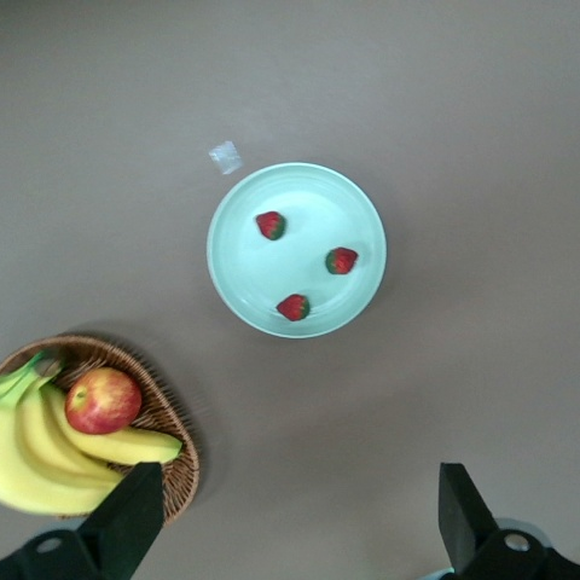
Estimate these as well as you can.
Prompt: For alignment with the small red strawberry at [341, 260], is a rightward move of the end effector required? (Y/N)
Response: Y

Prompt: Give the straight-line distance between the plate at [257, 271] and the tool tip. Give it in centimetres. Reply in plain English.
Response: I estimate 40.0 cm.

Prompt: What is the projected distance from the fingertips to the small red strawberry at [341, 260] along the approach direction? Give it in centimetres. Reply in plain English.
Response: The small red strawberry at [341, 260]: 36.8 cm.

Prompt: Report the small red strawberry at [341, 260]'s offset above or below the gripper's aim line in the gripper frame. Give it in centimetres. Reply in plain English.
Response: Approximately 6.9 cm up.

